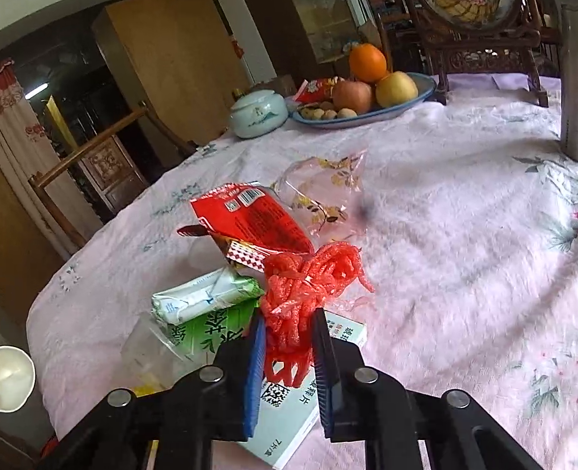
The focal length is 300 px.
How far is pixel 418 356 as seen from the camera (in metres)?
0.164

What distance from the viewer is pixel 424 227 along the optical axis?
0.807 feet

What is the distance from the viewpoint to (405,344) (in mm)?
174

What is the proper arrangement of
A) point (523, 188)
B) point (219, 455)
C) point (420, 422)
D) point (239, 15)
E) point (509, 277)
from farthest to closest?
point (239, 15), point (523, 188), point (509, 277), point (219, 455), point (420, 422)

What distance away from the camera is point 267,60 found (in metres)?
2.355

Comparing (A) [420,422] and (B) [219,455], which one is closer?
(A) [420,422]

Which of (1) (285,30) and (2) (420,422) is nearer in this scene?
(2) (420,422)

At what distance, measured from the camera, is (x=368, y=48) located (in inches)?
18.25

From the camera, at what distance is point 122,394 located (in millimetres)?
63

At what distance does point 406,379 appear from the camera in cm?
15.5

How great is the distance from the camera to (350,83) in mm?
503

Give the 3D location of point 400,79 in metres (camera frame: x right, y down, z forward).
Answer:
(0.197, -0.276, 0.461)

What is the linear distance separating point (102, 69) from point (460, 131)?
4.377 m

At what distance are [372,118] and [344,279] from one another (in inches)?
16.41

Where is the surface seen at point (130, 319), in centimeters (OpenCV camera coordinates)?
(-17.8, 9.4, 29.6)

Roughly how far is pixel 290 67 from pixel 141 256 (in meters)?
2.416

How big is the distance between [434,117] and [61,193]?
1864 millimetres

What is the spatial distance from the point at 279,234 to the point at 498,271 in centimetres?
16.8

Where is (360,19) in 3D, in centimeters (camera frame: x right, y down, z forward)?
(96.1, -290.7, 325.1)

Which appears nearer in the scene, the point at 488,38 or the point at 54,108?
the point at 488,38

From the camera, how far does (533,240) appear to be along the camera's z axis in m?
0.185

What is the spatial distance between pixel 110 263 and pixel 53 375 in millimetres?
216

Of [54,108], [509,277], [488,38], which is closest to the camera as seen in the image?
[509,277]
